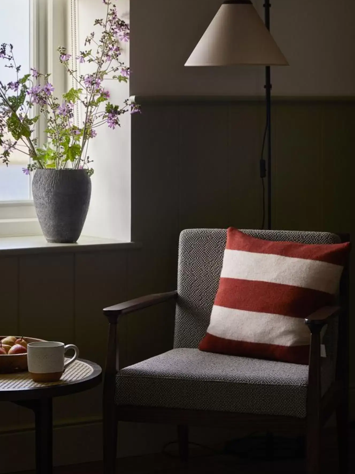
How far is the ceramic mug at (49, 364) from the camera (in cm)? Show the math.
Opposite edges: (26, 355), (78, 355)
Physical size ≈ 14.3 cm
Apparent size = 78 − 26 = 52 px
Focal length ≈ 960 px
Depth = focal length × physical size / apparent size = 960 × 14.3 / 52 = 264.0 cm
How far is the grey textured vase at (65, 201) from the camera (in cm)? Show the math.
Opposite edges: (63, 168), (63, 243)
Physical size ≈ 26.5 cm
Apparent size = 243 − 168 = 75 px
Depth = focal length × physical size / apparent size = 960 × 26.5 / 75 = 339.2 cm
